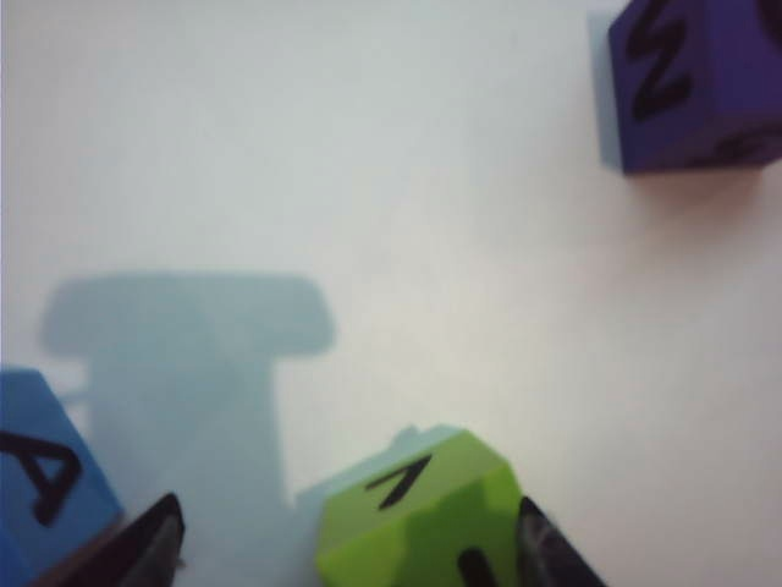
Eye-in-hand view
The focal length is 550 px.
left or right from the jaws to the blue block at (58, 502)	left
remaining stroke from the gripper tips to the blue block at (58, 502) (cm)	3
